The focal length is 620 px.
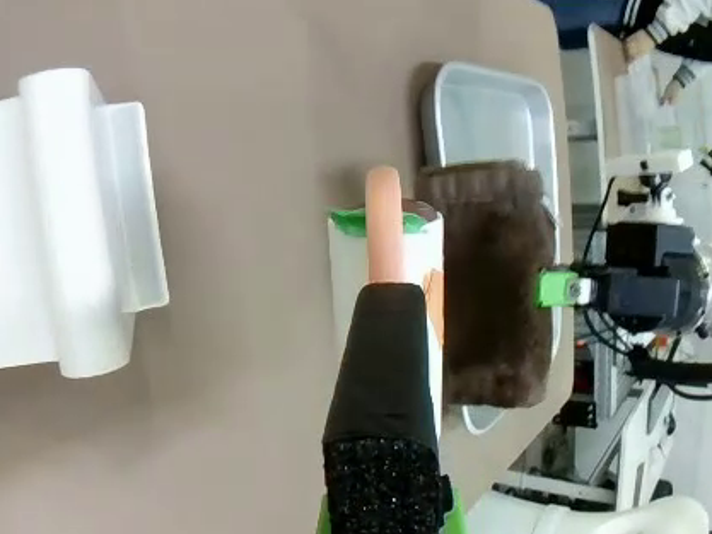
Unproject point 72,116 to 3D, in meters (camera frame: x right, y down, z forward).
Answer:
(-0.095, -0.053, 0.192)

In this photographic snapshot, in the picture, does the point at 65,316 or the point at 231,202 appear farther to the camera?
the point at 231,202

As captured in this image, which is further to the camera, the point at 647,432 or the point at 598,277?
the point at 647,432

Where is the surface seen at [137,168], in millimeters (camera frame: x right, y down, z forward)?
(-108, -51, 295)

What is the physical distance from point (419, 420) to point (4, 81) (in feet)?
0.847

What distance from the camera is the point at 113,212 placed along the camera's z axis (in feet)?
0.773

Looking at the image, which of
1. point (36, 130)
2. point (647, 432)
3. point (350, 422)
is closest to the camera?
point (350, 422)

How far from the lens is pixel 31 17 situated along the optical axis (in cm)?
26.0

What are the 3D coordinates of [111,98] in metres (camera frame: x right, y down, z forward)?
(-0.127, -0.091, 0.301)

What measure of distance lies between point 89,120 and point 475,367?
29.7cm

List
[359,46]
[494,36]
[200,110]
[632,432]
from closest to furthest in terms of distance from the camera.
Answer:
[200,110], [359,46], [494,36], [632,432]

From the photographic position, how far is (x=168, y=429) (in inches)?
13.09

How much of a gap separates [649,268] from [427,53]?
27.7 centimetres

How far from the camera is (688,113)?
3.089 metres

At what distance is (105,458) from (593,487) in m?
2.121

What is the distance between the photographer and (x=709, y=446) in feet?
10.500

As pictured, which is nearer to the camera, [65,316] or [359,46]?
[65,316]

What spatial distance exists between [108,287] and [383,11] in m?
0.384

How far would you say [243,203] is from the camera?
0.379m

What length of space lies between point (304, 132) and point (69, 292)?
0.253 m

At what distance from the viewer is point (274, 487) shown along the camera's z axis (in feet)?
1.322

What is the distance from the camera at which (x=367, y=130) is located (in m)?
0.481

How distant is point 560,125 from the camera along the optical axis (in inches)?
33.51
